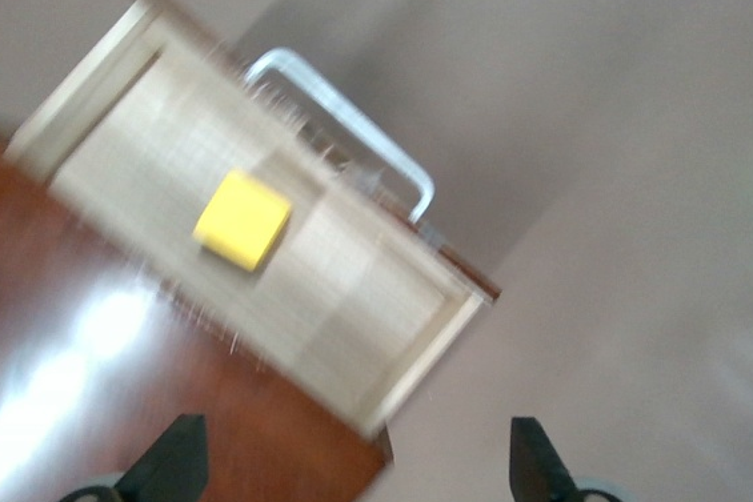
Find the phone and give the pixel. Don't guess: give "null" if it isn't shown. null
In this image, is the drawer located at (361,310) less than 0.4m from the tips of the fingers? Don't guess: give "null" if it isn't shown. Yep
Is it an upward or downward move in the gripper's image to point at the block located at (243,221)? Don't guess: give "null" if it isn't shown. The answer is up.
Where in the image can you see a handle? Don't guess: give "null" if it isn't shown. (361,127)
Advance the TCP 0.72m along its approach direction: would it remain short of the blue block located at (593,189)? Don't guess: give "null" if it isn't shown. null
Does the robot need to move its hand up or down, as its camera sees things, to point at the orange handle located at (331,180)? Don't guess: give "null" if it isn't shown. null
